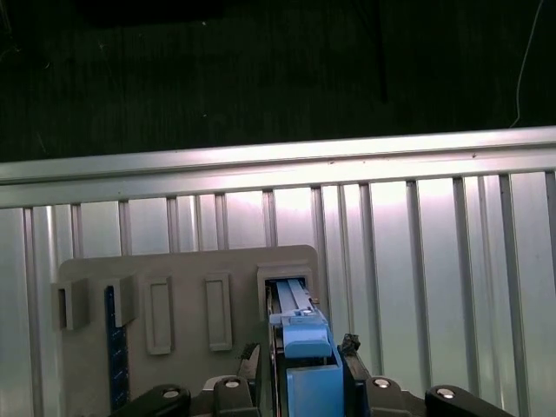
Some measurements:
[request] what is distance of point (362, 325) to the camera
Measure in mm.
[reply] 281 millimeters.
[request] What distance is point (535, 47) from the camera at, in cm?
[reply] 110.4 centimeters.
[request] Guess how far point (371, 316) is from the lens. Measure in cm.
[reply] 28.2 centimeters.
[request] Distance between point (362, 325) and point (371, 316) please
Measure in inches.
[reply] 0.4 inches.
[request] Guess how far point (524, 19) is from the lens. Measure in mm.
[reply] 1109 millimeters.
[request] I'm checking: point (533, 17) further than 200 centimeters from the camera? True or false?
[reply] False.
